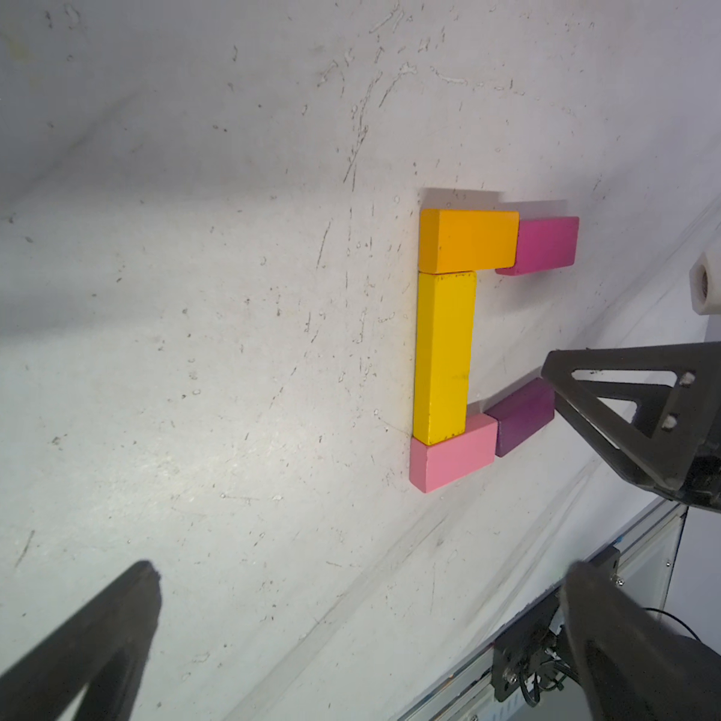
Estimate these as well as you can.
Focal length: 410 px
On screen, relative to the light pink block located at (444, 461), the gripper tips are lower.
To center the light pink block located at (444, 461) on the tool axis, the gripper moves 4.7 centimetres right and 7.3 centimetres down.
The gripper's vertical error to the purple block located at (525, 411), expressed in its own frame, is 7.0 centimetres down.
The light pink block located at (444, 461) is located 15.3 centimetres from the end effector's fingertips.
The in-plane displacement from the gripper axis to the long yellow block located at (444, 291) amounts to 4.1 centimetres right and 2.1 centimetres up.
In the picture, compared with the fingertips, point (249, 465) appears higher.
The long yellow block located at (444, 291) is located 14.6 centimetres from the end effector's fingertips.
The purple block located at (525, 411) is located 21.5 centimetres from the end effector's fingertips.
